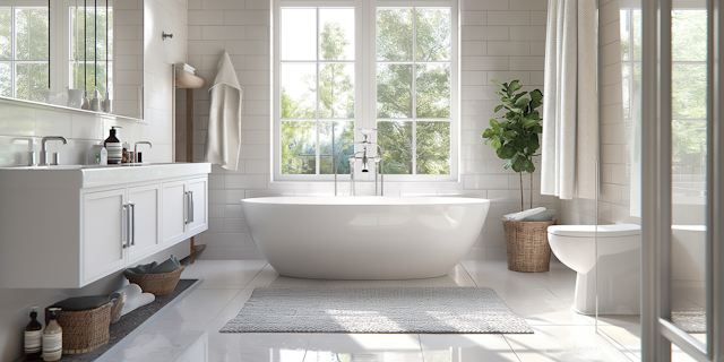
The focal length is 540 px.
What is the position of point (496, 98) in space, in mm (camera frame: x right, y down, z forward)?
(1222, -748, 4910)

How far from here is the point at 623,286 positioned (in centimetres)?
249

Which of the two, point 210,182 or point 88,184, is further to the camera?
point 210,182

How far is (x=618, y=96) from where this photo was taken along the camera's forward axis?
2.51 meters

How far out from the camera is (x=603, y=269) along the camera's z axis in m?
2.67

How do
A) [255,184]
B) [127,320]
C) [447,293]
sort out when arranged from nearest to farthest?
[127,320] → [447,293] → [255,184]

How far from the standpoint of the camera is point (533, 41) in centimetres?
488

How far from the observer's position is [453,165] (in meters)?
5.08

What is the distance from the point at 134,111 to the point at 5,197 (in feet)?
5.11

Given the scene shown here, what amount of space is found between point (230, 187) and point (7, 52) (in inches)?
105

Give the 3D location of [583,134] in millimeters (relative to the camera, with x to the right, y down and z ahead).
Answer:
(1571, -333, 3824)

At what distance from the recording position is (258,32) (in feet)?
16.0

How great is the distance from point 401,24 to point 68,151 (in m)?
3.20

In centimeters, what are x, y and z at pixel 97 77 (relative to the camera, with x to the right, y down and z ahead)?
(-155, -61, 315)

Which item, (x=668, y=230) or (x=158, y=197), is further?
(x=158, y=197)

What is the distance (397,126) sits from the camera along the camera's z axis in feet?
16.6

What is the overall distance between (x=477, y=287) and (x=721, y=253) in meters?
2.12

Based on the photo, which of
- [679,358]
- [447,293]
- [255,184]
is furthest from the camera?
[255,184]

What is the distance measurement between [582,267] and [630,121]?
1.07m

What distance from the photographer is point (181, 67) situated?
4461 millimetres

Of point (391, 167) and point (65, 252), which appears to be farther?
point (391, 167)

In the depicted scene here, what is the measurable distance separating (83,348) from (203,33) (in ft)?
10.6

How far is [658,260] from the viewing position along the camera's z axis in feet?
7.15
